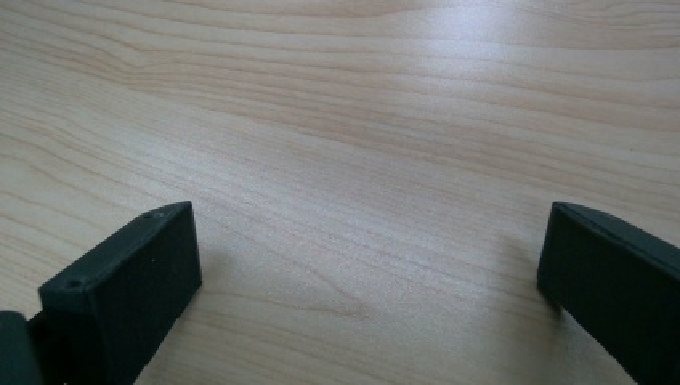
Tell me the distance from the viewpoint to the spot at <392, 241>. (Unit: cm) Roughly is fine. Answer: 10 centimetres
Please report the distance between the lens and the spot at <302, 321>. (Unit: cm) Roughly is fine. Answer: 9 centimetres
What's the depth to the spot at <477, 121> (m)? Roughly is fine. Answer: 0.12 metres
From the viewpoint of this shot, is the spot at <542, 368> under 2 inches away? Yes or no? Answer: no
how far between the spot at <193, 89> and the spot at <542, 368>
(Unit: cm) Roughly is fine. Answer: 14 centimetres
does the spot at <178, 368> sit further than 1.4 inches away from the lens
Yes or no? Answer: yes
